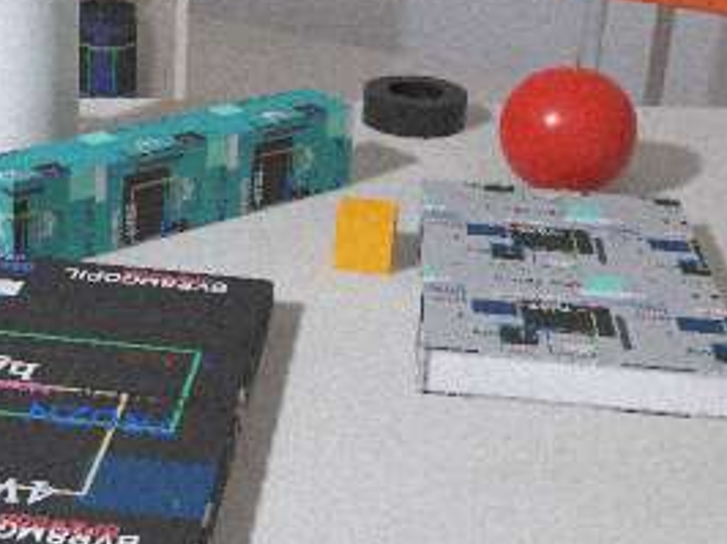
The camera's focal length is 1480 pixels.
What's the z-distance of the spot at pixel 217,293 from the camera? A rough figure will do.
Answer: ~0.59 m
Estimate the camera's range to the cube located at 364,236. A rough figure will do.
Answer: ~0.65 m
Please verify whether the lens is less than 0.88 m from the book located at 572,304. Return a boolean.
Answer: True
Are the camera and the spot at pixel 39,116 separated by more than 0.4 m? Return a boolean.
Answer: True
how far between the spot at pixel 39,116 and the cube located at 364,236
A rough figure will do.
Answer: ~0.16 m
